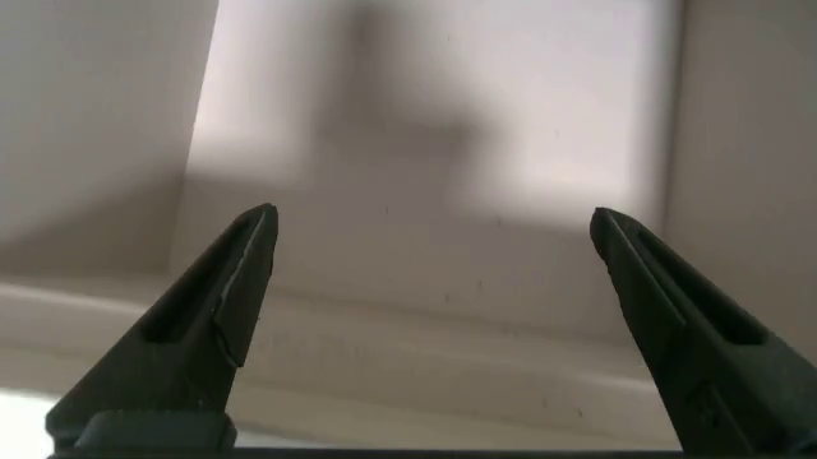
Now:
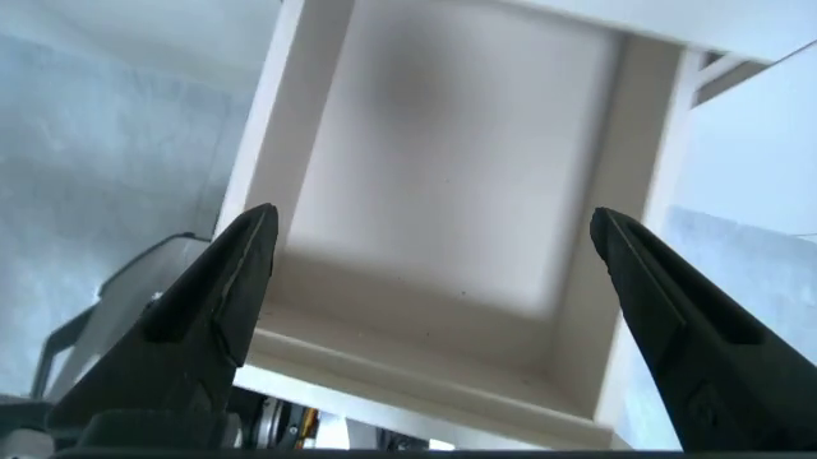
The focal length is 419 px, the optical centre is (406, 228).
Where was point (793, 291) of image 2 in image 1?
out of view
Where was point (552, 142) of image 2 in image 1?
[581, 177]
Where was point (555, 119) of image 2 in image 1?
[583, 138]
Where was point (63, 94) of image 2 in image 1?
out of view
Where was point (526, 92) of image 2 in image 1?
[528, 98]
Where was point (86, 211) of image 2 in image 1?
out of view
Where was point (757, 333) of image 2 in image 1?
on the gripper
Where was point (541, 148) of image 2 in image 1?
[565, 190]
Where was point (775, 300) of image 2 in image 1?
out of view
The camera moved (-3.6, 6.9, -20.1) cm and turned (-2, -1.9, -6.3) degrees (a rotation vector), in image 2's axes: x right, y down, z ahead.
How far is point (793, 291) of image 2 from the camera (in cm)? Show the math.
Match in image 1: out of view, so can't triangulate
Depth by eye ≈ 74.1 cm
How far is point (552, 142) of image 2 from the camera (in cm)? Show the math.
Match in image 1: (581, 177)
Lens distortion: small
With the camera's turn undone = (581, 177) rotated by (2, 1.9, 6.3) degrees = (604, 182)
Shift in x = 604 − 552 = 52 px
Pixels from centre = 604 − 406 = 198 px
Depth = (focal length × move right − pixels from centre × move ahead) / shift = (419 × (-3.6) − 198 × (-20.1)) / 52 = (-1508.4 − (-3979.8)) / 52 = 2471.4 / 52 = 47.5 cm
